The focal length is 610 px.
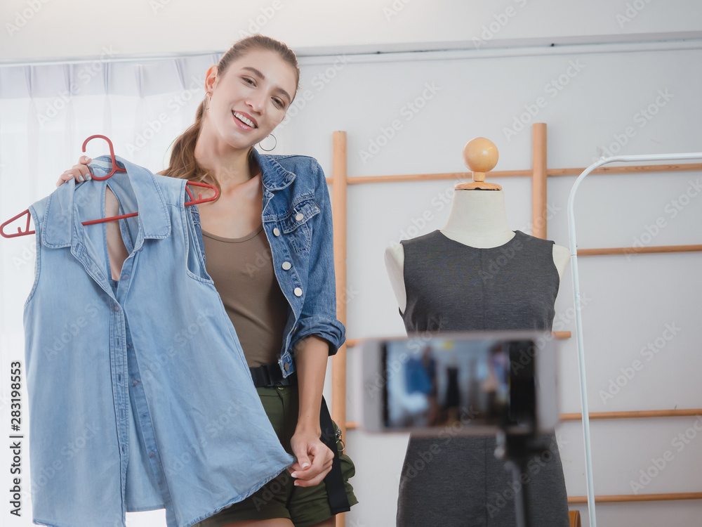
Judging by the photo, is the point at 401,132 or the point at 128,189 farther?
the point at 401,132

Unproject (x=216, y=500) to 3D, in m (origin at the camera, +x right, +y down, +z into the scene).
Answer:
(-0.25, 0.44, 1.13)

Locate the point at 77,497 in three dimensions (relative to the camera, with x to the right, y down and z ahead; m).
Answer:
(-0.50, 0.43, 1.12)

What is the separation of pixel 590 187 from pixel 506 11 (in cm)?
89

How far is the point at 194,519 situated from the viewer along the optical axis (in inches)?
44.1

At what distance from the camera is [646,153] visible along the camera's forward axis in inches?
112

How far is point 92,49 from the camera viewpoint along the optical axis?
2.85m

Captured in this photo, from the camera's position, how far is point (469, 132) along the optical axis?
2.85 meters

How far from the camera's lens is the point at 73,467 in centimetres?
112

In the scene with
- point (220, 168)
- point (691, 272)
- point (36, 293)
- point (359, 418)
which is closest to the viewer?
point (359, 418)

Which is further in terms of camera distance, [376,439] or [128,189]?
[376,439]

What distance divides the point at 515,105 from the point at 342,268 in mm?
1109

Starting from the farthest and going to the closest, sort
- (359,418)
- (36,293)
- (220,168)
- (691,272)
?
(691,272) > (220,168) > (36,293) > (359,418)

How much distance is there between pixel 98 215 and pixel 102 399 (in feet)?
1.17

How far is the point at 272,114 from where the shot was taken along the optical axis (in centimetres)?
131

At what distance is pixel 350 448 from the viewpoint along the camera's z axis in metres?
2.79

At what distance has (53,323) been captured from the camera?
1126mm

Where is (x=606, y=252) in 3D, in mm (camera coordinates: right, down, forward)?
(1151, -49, 2727)

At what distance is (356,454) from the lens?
2.78 meters

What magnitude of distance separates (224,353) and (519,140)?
209cm

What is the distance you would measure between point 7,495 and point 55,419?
211 cm

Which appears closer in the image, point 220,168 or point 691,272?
point 220,168

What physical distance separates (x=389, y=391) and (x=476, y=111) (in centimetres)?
217
